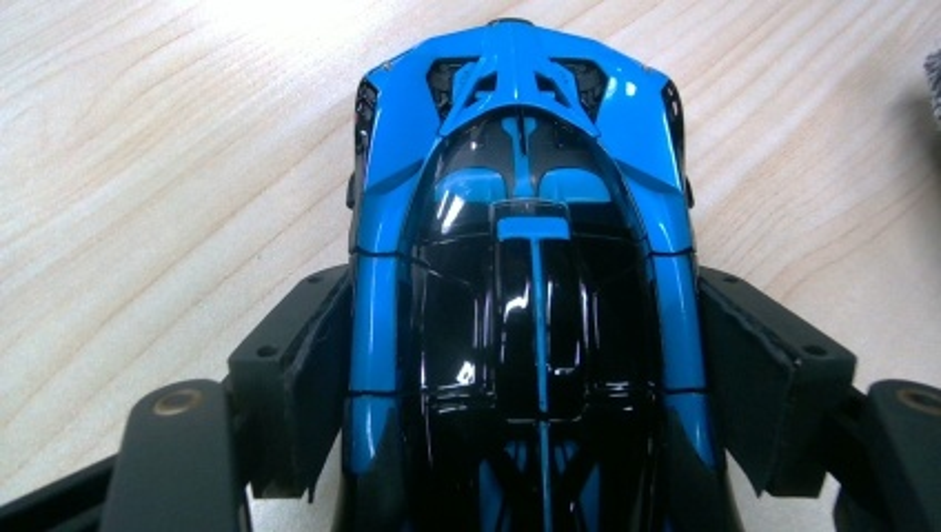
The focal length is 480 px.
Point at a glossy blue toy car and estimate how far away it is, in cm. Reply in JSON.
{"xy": [527, 395], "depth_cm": 7.1}
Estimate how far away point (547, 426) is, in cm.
7.1
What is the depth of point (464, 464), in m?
0.072
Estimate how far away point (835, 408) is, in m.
0.061
